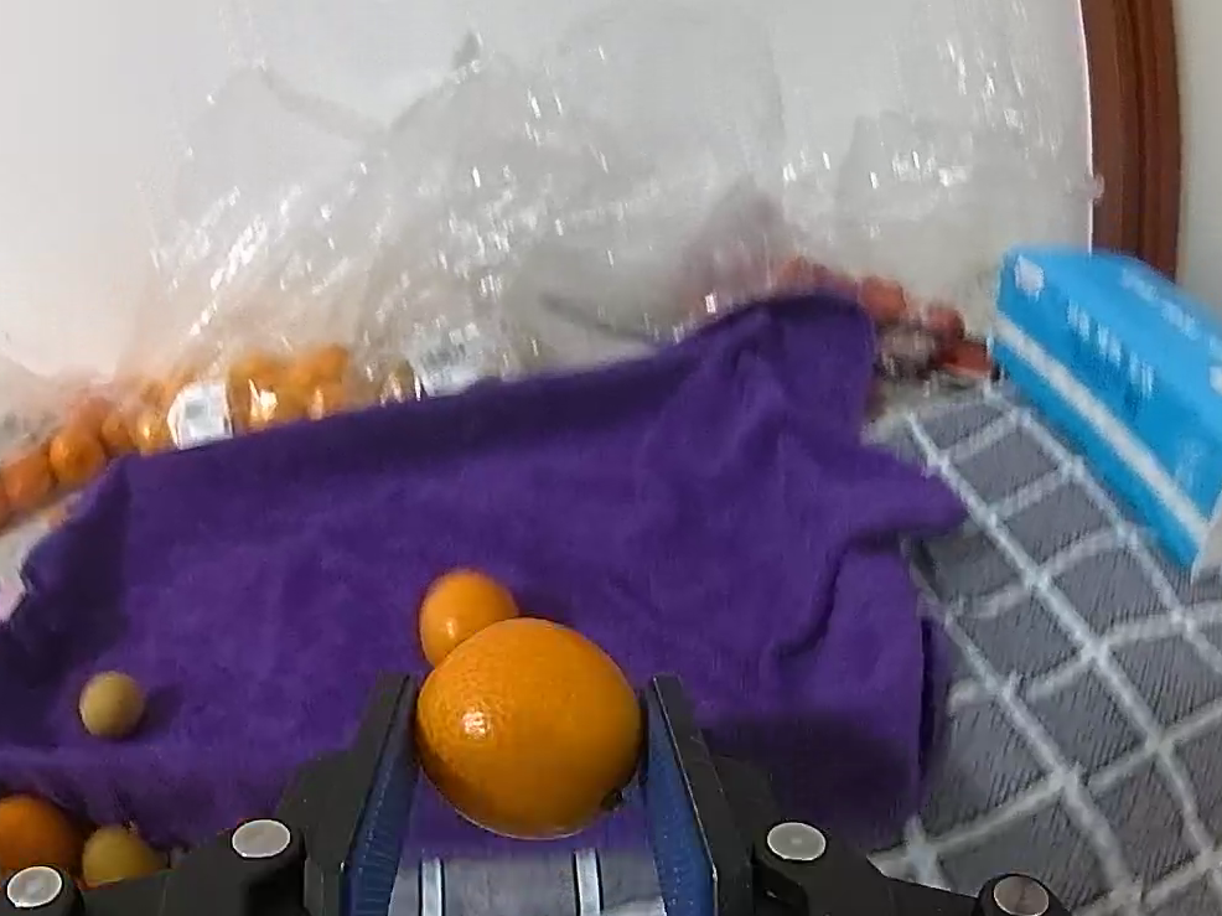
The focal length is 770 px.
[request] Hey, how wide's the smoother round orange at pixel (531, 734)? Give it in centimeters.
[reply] 3.1cm.
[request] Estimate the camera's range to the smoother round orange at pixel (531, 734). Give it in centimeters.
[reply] 9.9cm.
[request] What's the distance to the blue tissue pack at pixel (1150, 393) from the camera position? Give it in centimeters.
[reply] 19.7cm.
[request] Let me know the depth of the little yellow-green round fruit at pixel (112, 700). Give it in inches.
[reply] 9.4in.
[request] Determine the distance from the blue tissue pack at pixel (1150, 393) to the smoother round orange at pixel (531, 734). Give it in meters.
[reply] 0.246m.
